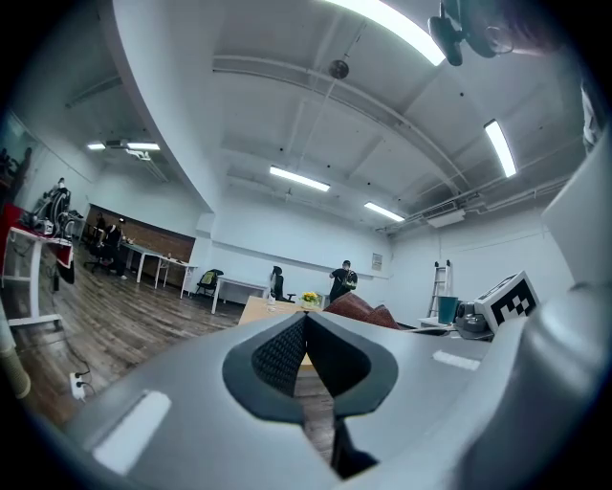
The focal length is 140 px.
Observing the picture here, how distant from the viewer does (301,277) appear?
12.627ft

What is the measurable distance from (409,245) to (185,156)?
5.892 meters

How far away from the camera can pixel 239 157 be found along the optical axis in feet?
9.400

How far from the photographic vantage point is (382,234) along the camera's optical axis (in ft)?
15.832

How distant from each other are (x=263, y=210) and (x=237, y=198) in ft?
2.570

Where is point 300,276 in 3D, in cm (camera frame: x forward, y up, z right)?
(384.3, -92.0, -9.9)

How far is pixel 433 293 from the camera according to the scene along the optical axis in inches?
111.49

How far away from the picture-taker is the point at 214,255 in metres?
3.325

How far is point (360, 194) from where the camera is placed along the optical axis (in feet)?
11.539

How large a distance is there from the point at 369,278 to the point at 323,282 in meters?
1.643

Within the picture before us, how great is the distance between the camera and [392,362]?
43 millimetres

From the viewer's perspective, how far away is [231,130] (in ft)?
7.394

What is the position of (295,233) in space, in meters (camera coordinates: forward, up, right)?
(3.929, 0.254, -0.257)

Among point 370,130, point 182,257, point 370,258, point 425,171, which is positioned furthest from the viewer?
point 370,258

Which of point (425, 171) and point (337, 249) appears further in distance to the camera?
point (337, 249)

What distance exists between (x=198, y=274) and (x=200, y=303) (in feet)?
2.571

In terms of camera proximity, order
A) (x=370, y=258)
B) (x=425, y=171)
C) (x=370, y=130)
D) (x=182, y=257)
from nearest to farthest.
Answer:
(x=370, y=130) < (x=425, y=171) < (x=182, y=257) < (x=370, y=258)

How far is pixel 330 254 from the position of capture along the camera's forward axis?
4.119 meters

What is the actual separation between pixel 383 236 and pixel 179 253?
641.0cm

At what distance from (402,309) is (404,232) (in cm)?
256.8

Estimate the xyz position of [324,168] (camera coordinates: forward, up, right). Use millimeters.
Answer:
(3012, 1646, 455)

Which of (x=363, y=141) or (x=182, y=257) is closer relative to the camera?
(x=363, y=141)

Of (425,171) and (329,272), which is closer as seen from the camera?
(425,171)
